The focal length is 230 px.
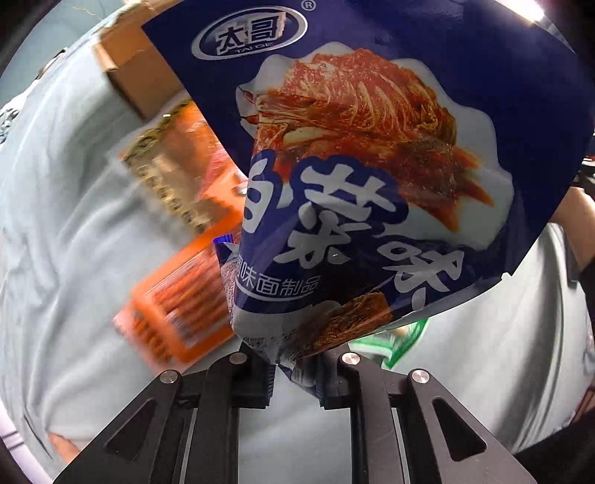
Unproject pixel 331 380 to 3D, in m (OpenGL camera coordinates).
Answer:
(0.013, -0.046, -0.073)

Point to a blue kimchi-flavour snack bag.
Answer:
[364, 156]

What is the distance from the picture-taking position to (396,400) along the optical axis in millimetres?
64

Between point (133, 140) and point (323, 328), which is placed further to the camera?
point (133, 140)

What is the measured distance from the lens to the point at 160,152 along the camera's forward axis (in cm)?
13.8

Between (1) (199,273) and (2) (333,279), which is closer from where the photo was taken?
(2) (333,279)

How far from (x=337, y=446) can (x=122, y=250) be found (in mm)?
234

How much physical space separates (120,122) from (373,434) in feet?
0.951

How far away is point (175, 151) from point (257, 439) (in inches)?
8.94

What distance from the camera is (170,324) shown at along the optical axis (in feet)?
0.407

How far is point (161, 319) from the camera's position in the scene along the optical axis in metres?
0.123

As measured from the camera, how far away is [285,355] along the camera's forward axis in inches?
3.07

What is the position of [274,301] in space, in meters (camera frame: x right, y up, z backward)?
(-0.006, -0.014, -0.062)

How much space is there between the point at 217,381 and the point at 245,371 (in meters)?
0.013

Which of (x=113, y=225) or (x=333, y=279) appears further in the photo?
(x=113, y=225)

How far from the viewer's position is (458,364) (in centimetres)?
15.0

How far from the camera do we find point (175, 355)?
126mm

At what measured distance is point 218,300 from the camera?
0.420 feet
